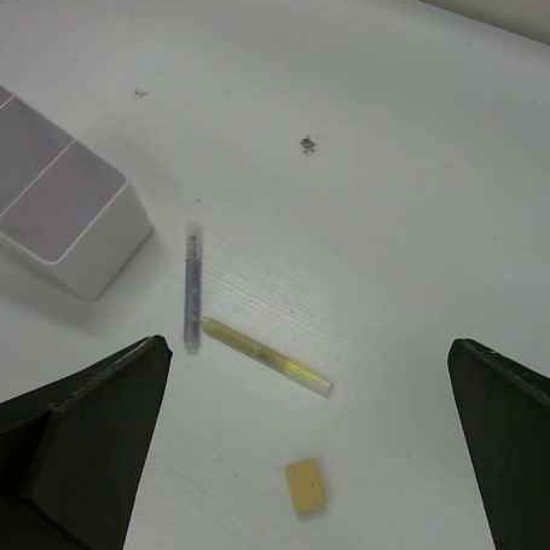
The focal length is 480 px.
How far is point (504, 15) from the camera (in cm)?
54.0
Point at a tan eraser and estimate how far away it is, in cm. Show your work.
Position in the image: (307, 492)
Opposite edges: (300, 462), (312, 510)
Size in the image = √((312 − 300)² + (510 − 462)²) = 49 px
Real size ≈ 3.2 cm
Depth = focal length × real size / size in the image = 480 × 3.2 / 49 = 31.3 cm
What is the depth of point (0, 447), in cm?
7.1
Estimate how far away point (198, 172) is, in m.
0.463
